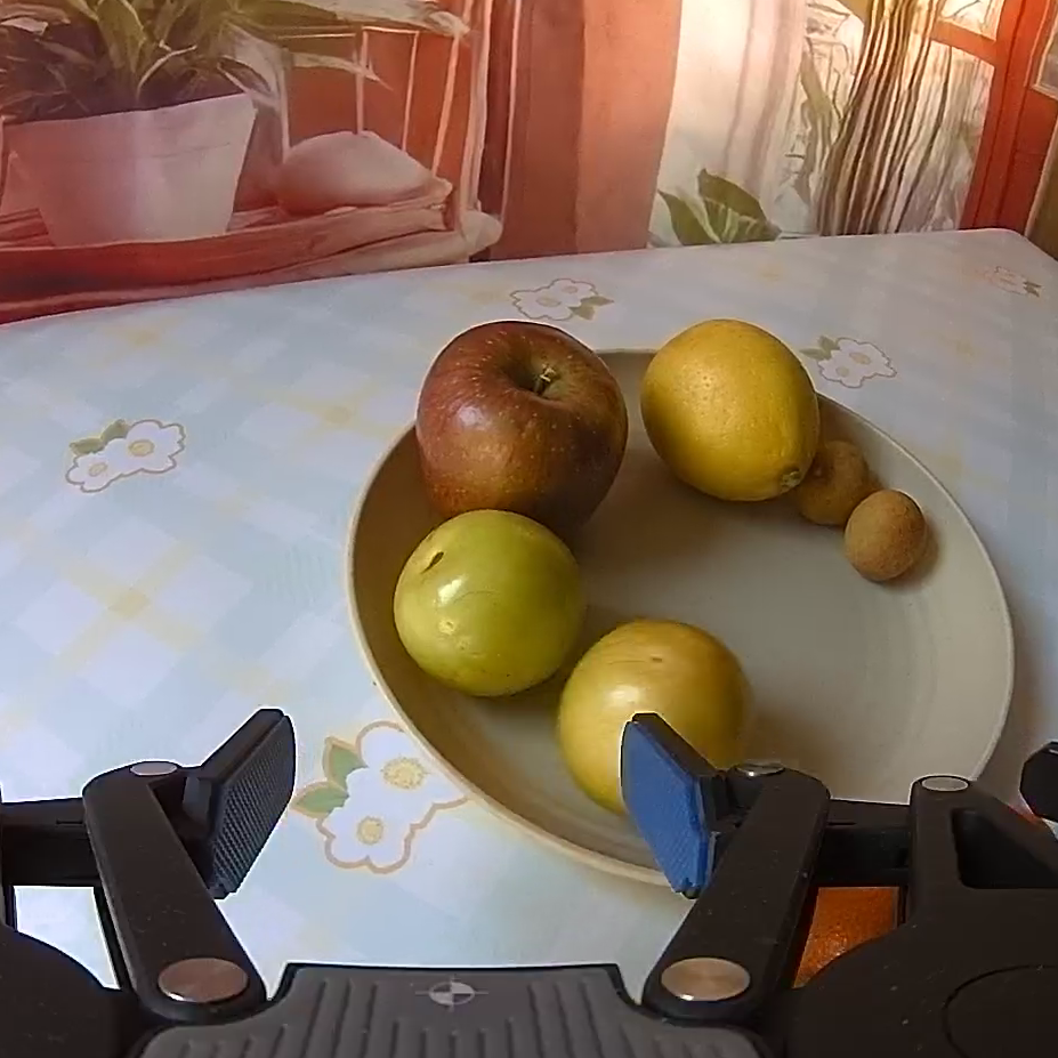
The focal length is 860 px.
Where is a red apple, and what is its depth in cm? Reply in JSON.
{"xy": [524, 417], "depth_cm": 22.2}
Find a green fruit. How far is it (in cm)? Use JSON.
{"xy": [485, 597], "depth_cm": 19.2}
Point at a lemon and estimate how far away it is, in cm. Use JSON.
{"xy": [727, 401], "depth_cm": 24.5}
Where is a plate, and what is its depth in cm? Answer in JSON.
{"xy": [879, 684], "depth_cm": 22.4}
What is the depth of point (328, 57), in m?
0.405
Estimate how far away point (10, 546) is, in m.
0.259
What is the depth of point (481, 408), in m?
0.225
